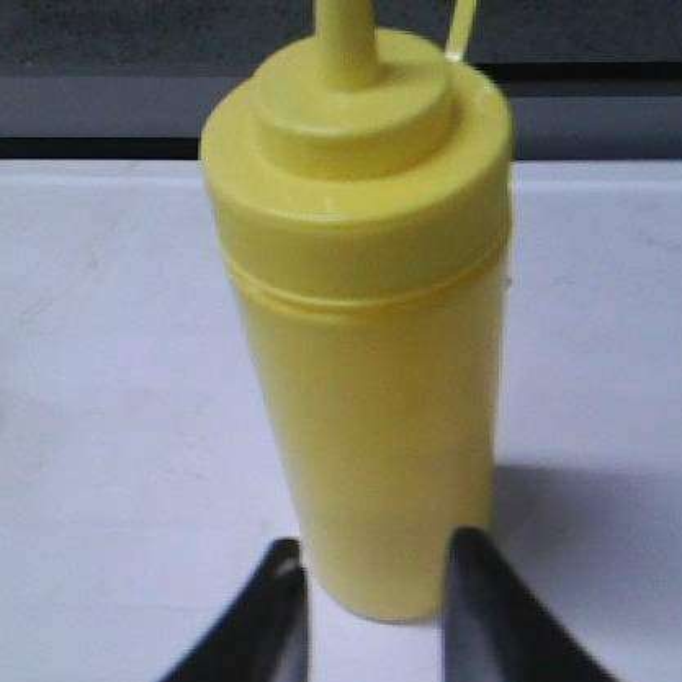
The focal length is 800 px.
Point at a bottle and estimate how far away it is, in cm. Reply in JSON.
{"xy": [355, 162], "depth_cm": 14.3}
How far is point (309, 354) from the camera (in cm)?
16.5
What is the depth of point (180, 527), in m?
0.292
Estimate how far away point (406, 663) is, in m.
0.253
